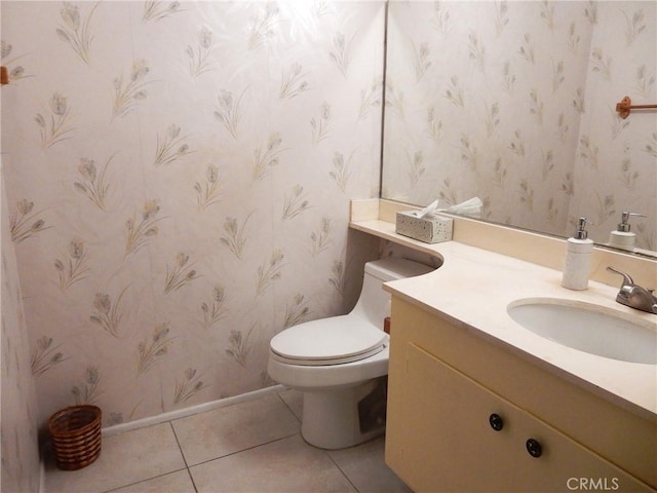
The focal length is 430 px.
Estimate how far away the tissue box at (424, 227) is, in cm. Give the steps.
Endpoints: (395, 223), (453, 232)
Actual span: about 22.4 cm
Apparent span = sqrt((453 - 395)^2 + (232 - 223)^2) = 59 px
Distance = focal length * actual span / apparent span = 430 * 22.4 / 59 = 163.3 cm
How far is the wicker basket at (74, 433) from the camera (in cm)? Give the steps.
Endpoints: (74, 405), (74, 470)
Actual span: about 23.5 cm
Apparent span = 470 - 405 = 65 px
Distance = focal length * actual span / apparent span = 430 * 23.5 / 65 = 155.5 cm
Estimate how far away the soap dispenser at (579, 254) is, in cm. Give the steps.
Endpoints: (584, 217), (573, 290)
Actual span: about 19.6 cm
Apparent span = sqrt((584 - 573)^2 + (290 - 217)^2) = 74 px
Distance = focal length * actual span / apparent span = 430 * 19.6 / 74 = 113.9 cm
